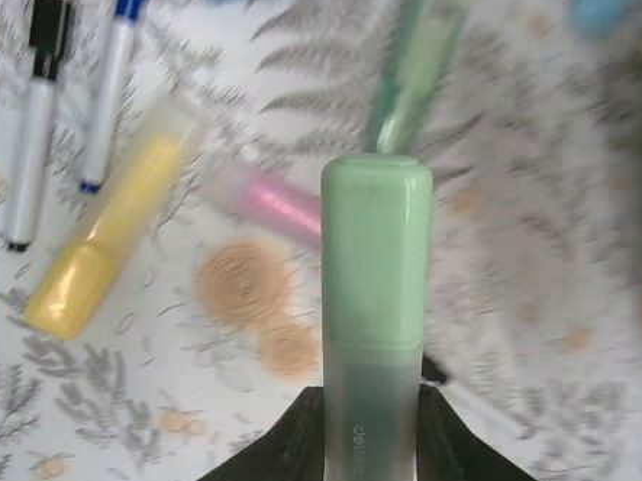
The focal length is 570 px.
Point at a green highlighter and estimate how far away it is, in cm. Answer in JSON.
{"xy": [374, 194], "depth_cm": 11.8}
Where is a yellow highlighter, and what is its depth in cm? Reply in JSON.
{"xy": [121, 215], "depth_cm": 24.2}
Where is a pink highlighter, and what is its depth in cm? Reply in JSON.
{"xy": [239, 187], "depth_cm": 26.4}
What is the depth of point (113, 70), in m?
0.233
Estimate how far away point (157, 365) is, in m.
0.277
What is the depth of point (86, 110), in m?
0.240
